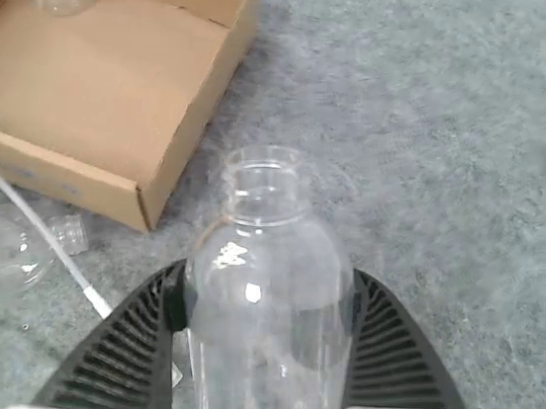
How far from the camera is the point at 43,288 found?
21.4 cm

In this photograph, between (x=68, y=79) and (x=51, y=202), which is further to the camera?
(x=68, y=79)

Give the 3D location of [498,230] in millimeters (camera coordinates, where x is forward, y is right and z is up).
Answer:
(263, 131, -15)

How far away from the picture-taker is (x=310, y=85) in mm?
291

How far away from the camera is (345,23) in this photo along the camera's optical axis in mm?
320

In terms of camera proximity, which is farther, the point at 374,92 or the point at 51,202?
the point at 374,92

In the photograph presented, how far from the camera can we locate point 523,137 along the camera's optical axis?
0.970 ft

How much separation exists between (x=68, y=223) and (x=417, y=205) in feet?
0.633

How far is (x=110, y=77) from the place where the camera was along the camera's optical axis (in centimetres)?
27.1

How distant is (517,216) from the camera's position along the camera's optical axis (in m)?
0.269

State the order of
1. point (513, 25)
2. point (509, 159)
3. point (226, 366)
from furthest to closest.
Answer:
point (513, 25), point (509, 159), point (226, 366)

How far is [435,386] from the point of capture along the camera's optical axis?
86 millimetres

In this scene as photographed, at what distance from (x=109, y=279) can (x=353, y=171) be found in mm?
149

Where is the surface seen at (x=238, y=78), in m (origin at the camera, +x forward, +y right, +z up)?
(0.287, -0.022, 0.081)

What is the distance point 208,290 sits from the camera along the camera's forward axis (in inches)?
4.68

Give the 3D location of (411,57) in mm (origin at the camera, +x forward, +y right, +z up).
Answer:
(313, 97, 102)

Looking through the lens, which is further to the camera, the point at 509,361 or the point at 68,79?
the point at 68,79

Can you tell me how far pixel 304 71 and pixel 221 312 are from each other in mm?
215

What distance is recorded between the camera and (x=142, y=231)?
231 mm

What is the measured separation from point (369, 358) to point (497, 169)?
22.7 cm

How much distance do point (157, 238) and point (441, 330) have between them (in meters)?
0.155

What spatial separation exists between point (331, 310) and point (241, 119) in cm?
17.5

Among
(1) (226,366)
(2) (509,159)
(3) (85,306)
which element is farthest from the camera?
(2) (509,159)
